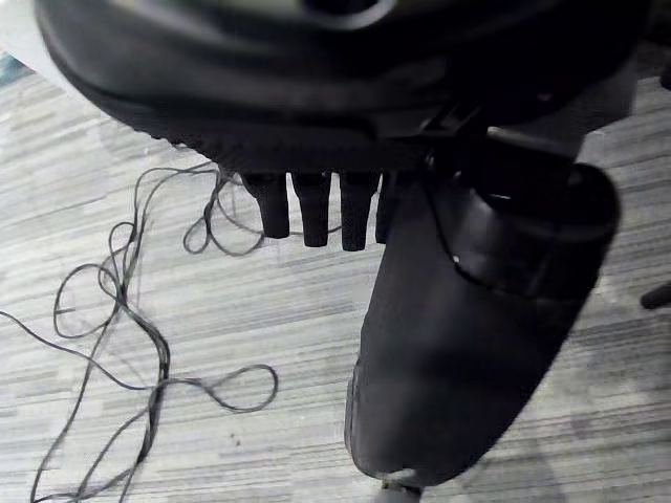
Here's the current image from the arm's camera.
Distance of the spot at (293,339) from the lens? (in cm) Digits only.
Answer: 62.0
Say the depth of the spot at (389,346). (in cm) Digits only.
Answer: 8.1
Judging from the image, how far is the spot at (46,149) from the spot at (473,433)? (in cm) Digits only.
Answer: 142.8
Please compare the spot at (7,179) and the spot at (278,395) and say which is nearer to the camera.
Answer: spot at (278,395)
